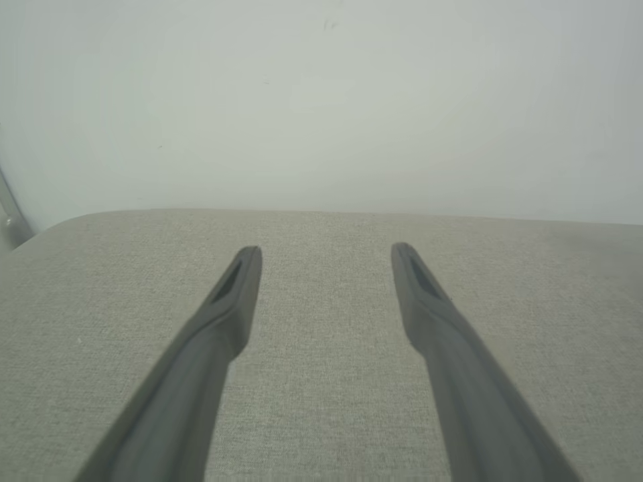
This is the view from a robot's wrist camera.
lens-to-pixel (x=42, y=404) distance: 0.232 m
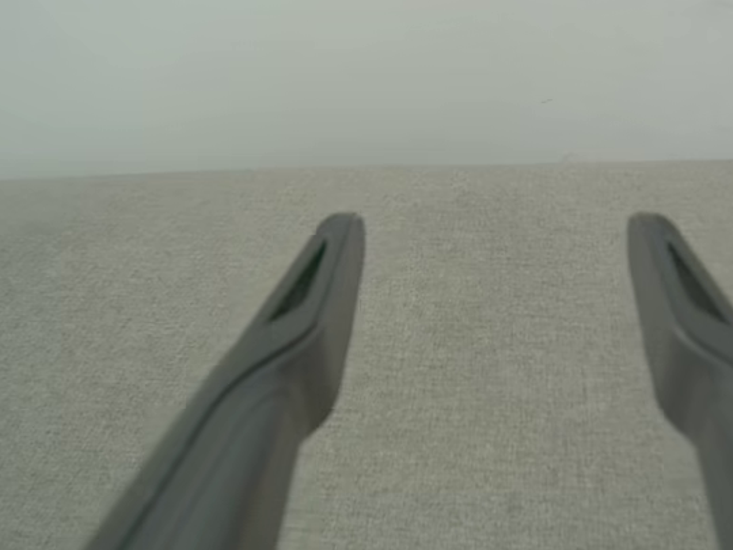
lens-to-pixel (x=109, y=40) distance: 0.724 m
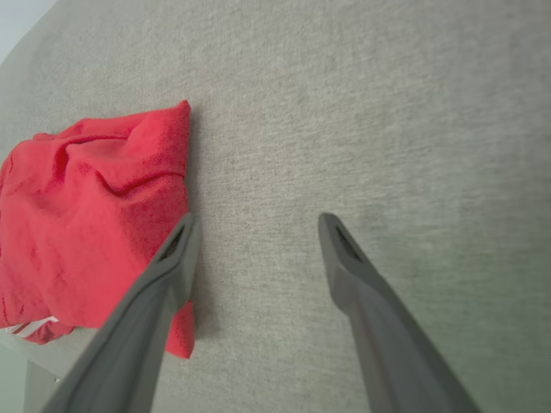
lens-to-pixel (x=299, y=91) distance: 0.148 m
